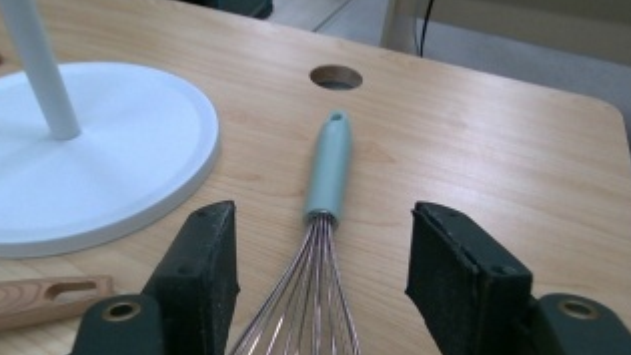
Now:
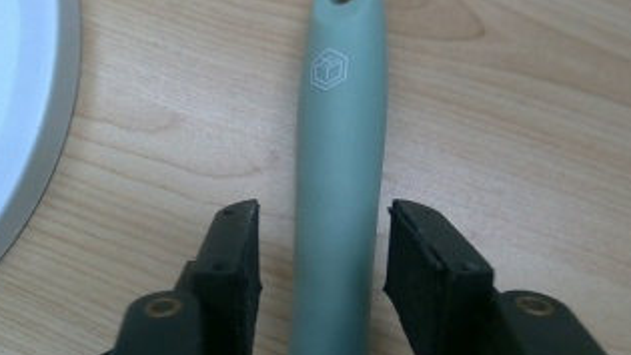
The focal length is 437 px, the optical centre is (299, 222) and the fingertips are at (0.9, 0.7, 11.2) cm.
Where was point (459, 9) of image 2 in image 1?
[382, 155]
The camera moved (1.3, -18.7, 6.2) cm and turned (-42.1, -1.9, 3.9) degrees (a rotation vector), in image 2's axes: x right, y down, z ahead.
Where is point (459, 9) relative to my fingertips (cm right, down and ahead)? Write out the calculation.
Same point in image 1: (382, 155)
Lens distortion: small
With the camera's turn undone = (382, 155) rotated by (42.1, 1.9, -3.9) degrees = (427, -330)
Parallax in y = -330 − 9 = -339 px
Pixels from centre = -330 − 222 = -552 px
Depth = (focal length × move down − pixels from centre × move ahead) / parallax = (437 × (-18.7) − (-552) × 6.2) / (-339) = (-8171.9 − (-3422.4)) / (-339) = -4749.5 / (-339) = 14.0 cm
Right of the camera = (x − centre x) × depth / focal length = (459 − 299) × 14.0 / 437 = 5.1 cm
Down from the camera = (y − centre y) × depth / focal length = (9 − 222) × 14.0 / 437 = -6.8 cm
Offset = (right, down, depth) − fingertips = (5.1, -6.8, 14.0) − (0.9, 0.7, 11.2) = (4.2, -7.5, 2.8) cm
Between the fingers? no
